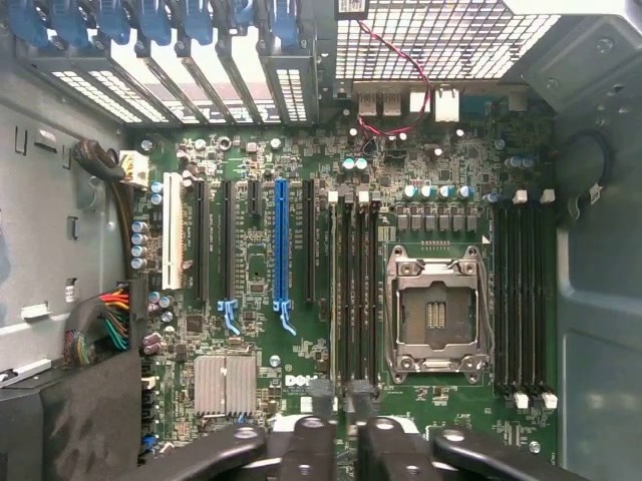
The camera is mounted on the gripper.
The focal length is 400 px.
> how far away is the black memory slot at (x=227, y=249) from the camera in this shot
296 millimetres
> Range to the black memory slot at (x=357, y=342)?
297 millimetres
